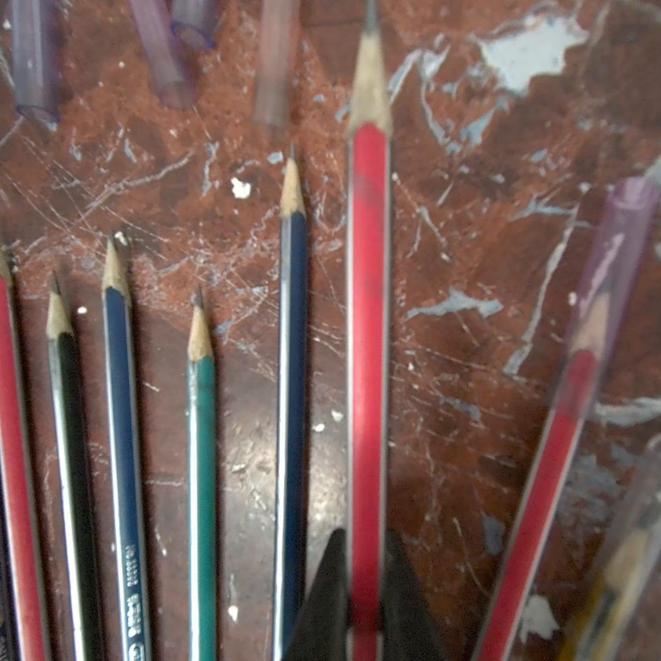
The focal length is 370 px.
1. In which lateral direction, left or right, does the yellow pencil at (x=612, y=577) sit relative to the gripper?
Right
2. what sideways move puts the gripper in line with the purple protective cover at (x=615, y=269)? (Unit: mm)
56 millimeters right
3. Advance the TCP 7 millimeters along its approach direction: would it remain short of the purple protective cover at (x=615, y=269)?
Yes
